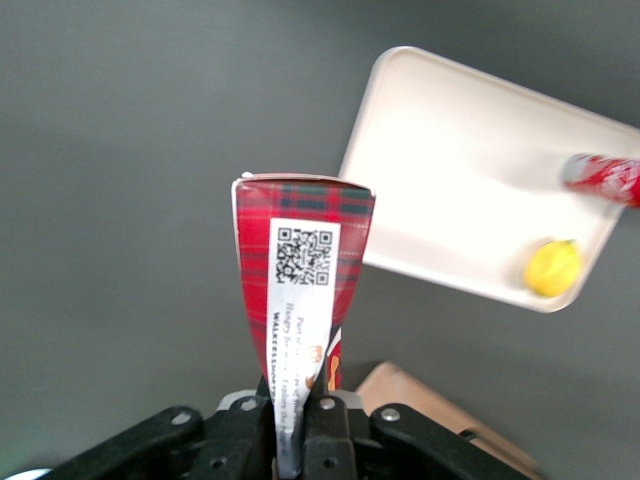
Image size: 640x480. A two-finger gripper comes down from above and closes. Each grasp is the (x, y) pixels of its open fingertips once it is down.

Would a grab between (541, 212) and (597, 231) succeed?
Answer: No

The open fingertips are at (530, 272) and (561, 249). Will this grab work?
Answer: No

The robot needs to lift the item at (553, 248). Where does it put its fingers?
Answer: [[519, 282], [572, 239]]

